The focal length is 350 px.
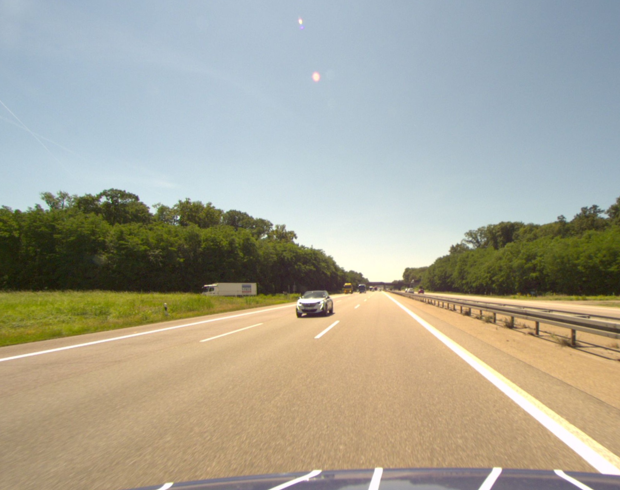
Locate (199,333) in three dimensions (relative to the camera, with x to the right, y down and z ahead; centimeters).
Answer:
(-439, 378, 1550)

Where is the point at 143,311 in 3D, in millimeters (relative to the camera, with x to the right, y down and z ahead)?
(-11034, 4787, 26582)

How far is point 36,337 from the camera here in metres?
15.3

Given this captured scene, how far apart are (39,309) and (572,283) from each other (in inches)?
3168

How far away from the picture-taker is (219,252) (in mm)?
82503

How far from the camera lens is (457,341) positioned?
9.34m

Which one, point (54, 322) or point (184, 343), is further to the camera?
point (54, 322)

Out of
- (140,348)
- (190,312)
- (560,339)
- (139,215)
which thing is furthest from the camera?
(139,215)

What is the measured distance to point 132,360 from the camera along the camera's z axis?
9970 mm

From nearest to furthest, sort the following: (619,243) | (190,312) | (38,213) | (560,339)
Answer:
1. (560,339)
2. (190,312)
3. (619,243)
4. (38,213)

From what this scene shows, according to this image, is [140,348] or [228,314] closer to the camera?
[140,348]

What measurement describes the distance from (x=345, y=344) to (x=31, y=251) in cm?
8163

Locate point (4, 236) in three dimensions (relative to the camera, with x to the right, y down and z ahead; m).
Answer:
(-50.37, -0.46, 72.31)

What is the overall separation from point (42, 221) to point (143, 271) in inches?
757

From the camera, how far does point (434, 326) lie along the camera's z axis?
13319 millimetres

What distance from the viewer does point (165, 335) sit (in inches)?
603

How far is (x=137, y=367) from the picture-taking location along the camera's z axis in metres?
8.79

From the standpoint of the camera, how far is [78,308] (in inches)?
985

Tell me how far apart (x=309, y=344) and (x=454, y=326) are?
627 centimetres

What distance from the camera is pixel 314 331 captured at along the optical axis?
1392cm

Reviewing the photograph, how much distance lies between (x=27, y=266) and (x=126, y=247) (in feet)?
52.9

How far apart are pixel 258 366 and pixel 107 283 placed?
72851 millimetres

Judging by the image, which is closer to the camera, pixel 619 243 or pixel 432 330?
pixel 432 330
